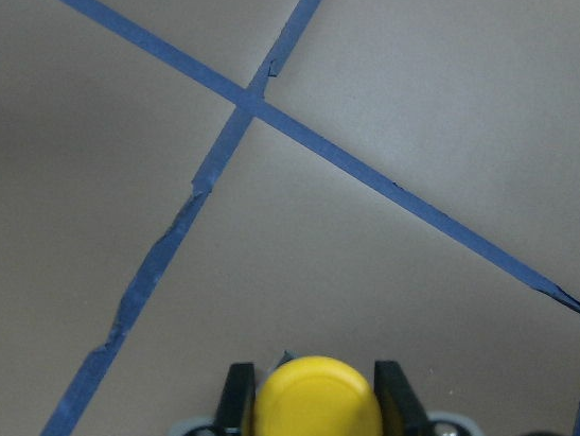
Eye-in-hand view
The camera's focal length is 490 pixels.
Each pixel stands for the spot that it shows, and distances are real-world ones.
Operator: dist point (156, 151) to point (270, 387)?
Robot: Somewhere around 128 millimetres.
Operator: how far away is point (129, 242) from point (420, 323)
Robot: Looks like 148 millimetres.
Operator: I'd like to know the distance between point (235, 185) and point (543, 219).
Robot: Estimated: 184 millimetres.
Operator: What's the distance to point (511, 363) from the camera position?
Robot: 265 millimetres, roughly.
